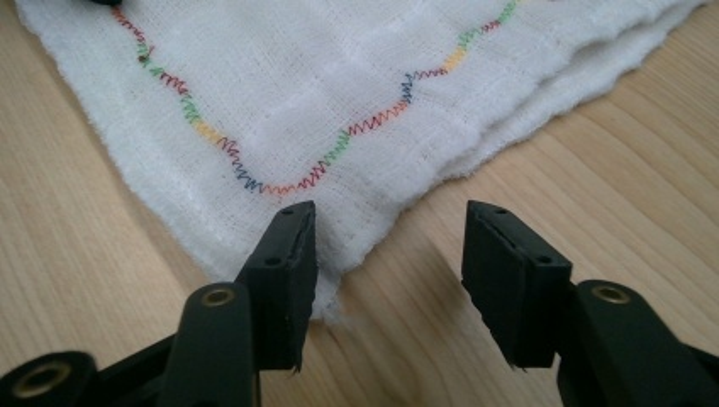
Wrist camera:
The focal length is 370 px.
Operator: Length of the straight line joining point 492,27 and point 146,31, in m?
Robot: 0.129 metres
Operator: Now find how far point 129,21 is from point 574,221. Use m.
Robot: 0.168 metres
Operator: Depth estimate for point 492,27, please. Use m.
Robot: 0.149 metres
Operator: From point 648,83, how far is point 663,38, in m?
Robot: 0.027 metres
